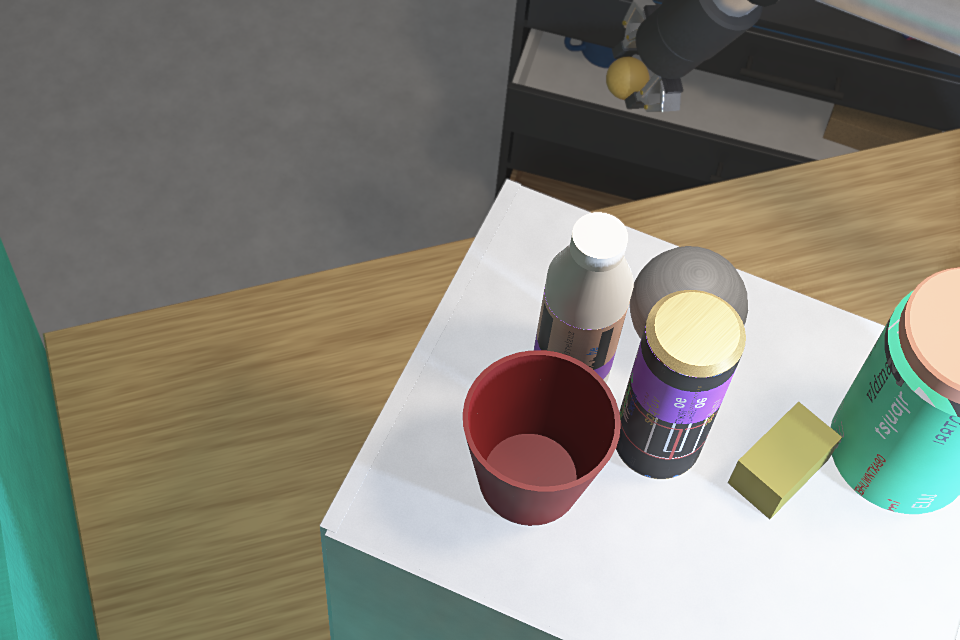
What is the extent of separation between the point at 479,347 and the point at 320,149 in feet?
5.73

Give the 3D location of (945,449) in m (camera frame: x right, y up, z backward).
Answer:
(0.250, -0.070, -0.781)

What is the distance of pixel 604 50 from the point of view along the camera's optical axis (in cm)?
221.9

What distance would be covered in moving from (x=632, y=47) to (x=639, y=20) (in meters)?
0.03

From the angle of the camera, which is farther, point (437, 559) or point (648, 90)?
point (648, 90)

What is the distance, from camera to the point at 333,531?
0.83 m

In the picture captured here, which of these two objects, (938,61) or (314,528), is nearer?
(314,528)

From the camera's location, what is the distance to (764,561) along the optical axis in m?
0.84

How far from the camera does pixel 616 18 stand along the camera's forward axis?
6.807ft

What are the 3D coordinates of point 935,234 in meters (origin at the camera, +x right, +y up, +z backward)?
(0.463, 0.087, -1.475)

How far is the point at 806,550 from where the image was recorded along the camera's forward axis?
844mm

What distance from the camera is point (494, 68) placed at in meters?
2.71

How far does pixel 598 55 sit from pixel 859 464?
147.8 centimetres

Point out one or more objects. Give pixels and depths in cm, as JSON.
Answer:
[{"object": "ball", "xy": [626, 77], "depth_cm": 141.5}, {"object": "bottle", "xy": [587, 294], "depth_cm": 79.3}]

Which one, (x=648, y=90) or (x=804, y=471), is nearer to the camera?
(x=804, y=471)

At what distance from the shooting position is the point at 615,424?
31.24 inches

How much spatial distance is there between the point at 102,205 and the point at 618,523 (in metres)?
1.84

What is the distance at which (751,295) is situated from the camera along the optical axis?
93.4 cm
